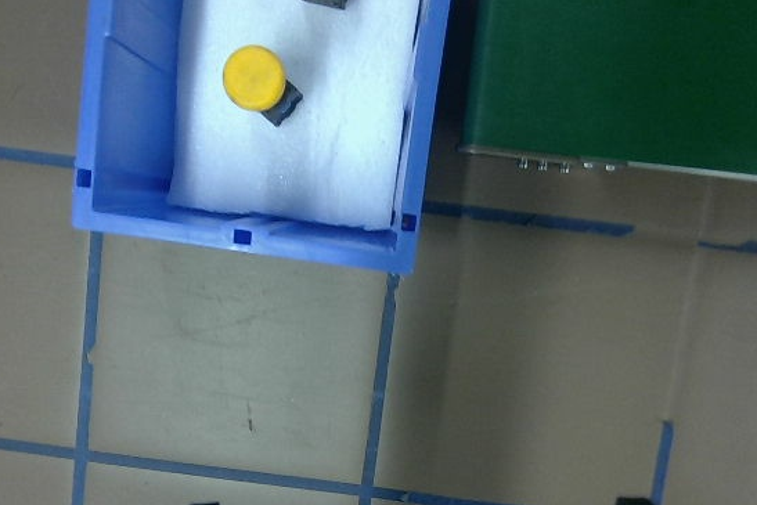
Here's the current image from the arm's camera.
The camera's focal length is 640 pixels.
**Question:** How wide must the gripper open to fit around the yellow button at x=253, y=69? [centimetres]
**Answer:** 3.8 centimetres.

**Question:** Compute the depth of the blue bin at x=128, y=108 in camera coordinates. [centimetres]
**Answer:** 40.6 centimetres.

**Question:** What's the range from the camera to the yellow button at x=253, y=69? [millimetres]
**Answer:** 392 millimetres.

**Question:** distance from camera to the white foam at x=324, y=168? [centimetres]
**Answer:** 47.5 centimetres.

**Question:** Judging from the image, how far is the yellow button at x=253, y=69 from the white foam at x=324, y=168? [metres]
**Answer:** 0.101 metres.

